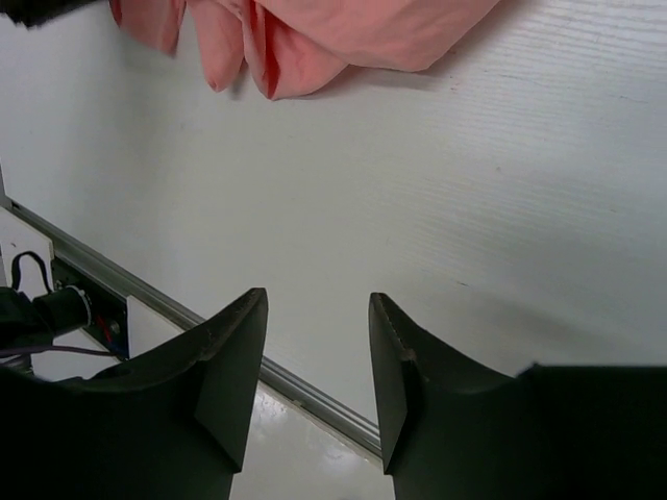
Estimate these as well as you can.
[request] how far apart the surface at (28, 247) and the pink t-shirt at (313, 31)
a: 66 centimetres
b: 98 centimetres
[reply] a: 66 centimetres
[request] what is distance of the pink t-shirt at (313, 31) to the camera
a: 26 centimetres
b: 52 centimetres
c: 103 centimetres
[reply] a: 26 centimetres
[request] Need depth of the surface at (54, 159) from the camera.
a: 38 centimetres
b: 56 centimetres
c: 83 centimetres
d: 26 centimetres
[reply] b: 56 centimetres
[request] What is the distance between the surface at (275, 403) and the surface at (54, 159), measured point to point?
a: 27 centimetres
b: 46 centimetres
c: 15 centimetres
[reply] b: 46 centimetres
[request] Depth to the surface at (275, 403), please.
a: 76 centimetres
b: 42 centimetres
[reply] b: 42 centimetres
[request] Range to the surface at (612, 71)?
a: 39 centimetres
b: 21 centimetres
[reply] b: 21 centimetres
